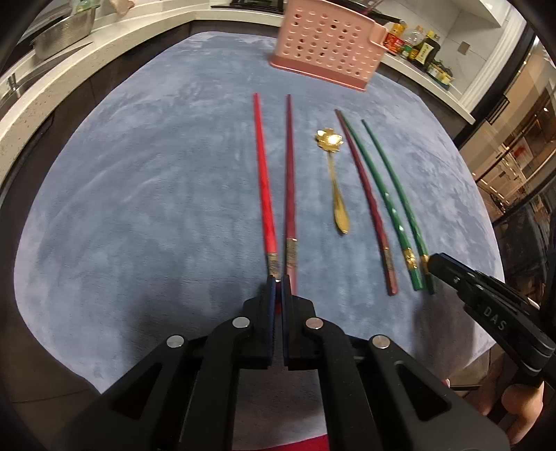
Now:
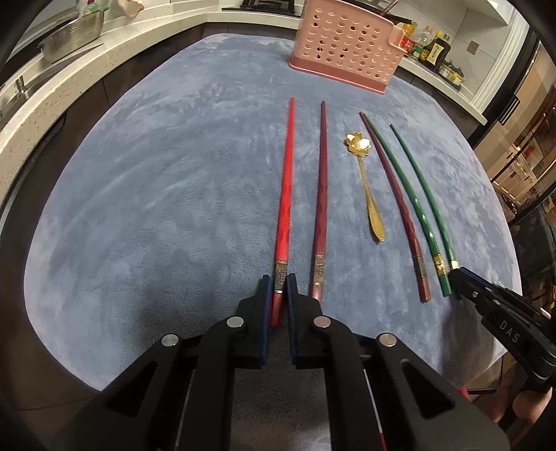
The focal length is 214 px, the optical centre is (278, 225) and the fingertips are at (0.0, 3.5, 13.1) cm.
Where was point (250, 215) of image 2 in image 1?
[216, 208]
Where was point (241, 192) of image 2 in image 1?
[209, 186]
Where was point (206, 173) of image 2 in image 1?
[178, 169]
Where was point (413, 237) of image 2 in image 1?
[380, 230]
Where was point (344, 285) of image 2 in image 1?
[305, 276]
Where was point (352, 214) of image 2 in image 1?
[317, 207]
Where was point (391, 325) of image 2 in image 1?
[354, 316]
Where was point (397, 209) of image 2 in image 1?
[365, 203]
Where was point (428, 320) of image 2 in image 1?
[396, 314]
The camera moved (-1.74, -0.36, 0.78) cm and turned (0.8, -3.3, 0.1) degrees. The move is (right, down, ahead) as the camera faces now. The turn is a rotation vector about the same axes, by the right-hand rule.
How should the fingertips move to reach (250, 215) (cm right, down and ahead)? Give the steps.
In image 1: (216, 208)
Lens distortion: too large to triangulate
Depth by eye ≈ 14.4 cm
Right of the camera = (x - centre x) × depth / focal length = (250 - 278) × 14.4 / 214 = -1.9 cm
Down from the camera = (y - centre y) × depth / focal length = (215 - 225) × 14.4 / 214 = -0.7 cm
Offset = (right, down, depth) - fingertips = (-1.9, -0.7, 14.4) - (0.0, 3.5, 13.1) = (-1.9, -4.2, 1.3) cm
Between the fingers? no
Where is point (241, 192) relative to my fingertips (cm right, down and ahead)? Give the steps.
In image 1: (209, 186)
Lens distortion: too large to triangulate
Depth by eye ≈ 15.1 cm
Right of the camera = (x - centre x) × depth / focal length = (241 - 278) × 15.1 / 214 = -2.6 cm
Down from the camera = (y - centre y) × depth / focal length = (192 - 225) × 15.1 / 214 = -2.3 cm
Offset = (right, down, depth) - fingertips = (-2.6, -2.3, 15.1) - (0.0, 3.5, 13.1) = (-2.6, -5.8, 2.0) cm
Between the fingers? no
